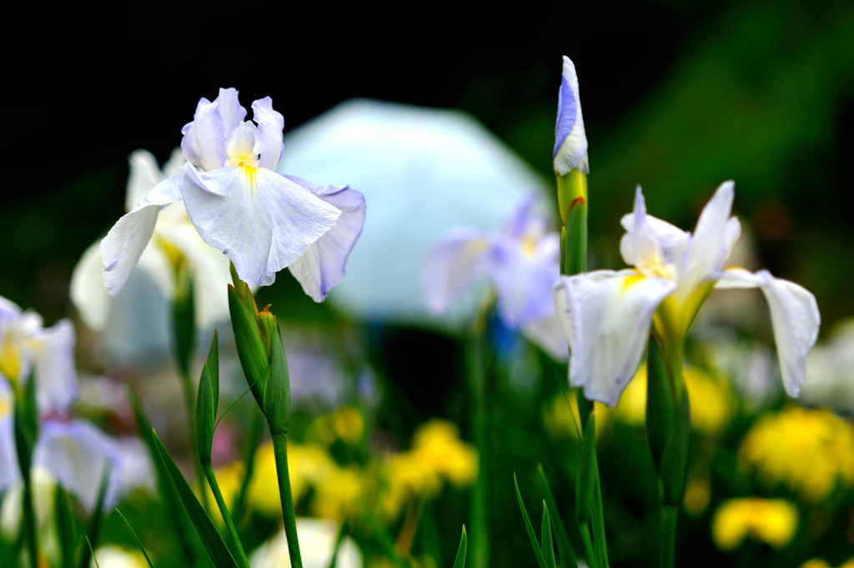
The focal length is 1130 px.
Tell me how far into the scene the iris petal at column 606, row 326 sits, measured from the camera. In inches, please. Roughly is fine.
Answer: 22 inches
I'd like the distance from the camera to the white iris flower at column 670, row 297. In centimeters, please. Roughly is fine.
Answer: 62 centimeters
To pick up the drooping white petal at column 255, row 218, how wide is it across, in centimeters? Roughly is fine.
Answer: 7 centimeters
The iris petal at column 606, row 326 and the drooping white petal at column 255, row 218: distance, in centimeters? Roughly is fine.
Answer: 18 centimeters
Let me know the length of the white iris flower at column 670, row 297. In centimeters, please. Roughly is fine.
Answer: 13 centimeters
